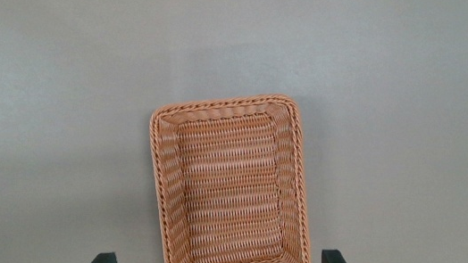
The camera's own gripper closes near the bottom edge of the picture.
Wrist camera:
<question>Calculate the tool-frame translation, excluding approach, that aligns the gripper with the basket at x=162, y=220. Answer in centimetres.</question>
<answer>Move the gripper 12.1 cm left and 13.6 cm down.</answer>
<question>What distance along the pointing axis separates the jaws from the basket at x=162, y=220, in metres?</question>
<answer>0.401 m ahead.</answer>
